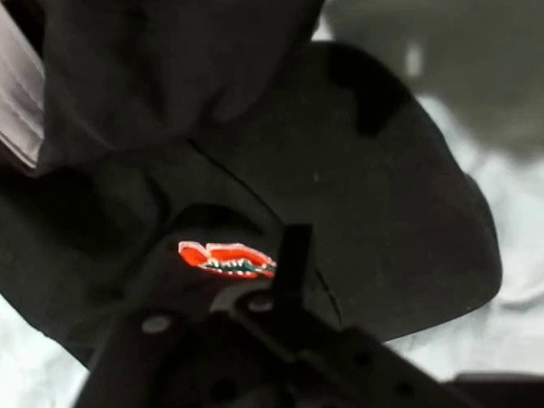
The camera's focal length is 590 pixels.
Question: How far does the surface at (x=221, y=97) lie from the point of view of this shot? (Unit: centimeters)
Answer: The camera is 22.0 cm from the surface at (x=221, y=97).

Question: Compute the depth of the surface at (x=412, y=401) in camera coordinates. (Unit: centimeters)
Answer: That's 8.1 cm.

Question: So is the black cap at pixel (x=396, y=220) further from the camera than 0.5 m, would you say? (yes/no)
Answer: no

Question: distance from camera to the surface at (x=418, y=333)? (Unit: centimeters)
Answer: I'd say 27.9 cm.

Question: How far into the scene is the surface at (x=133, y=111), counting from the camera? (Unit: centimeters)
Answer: Its depth is about 21.1 cm.

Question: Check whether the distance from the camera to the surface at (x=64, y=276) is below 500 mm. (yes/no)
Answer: yes

